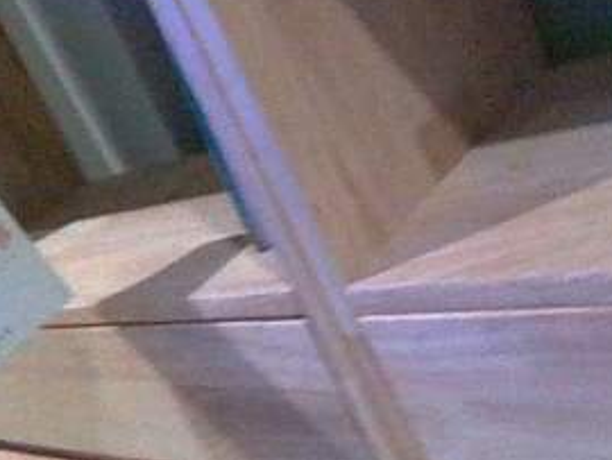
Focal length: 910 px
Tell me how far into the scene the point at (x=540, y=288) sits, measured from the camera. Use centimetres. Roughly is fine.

Approx. 42 cm.

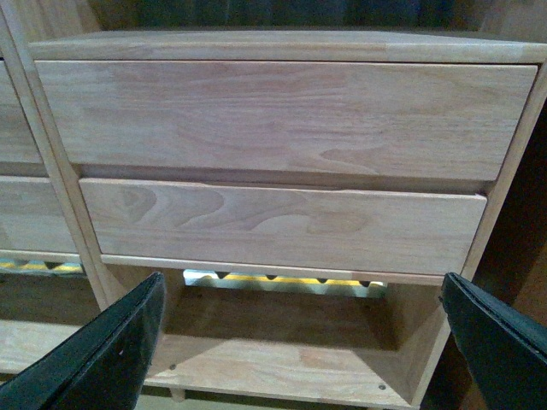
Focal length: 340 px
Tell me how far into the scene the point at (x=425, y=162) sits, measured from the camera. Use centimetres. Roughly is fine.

Approx. 40 cm.

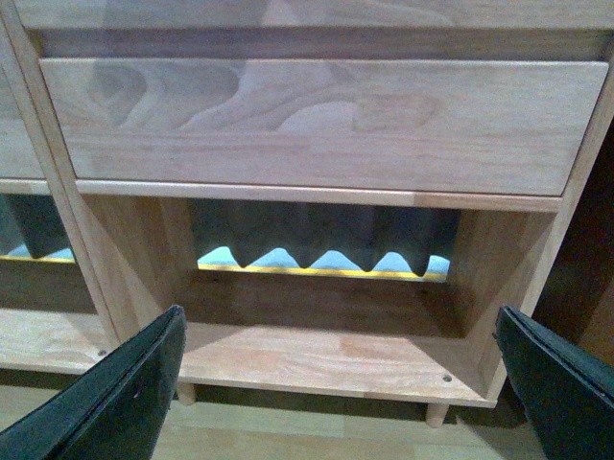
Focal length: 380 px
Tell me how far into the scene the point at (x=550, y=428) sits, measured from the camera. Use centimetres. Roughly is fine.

Approx. 8 cm.

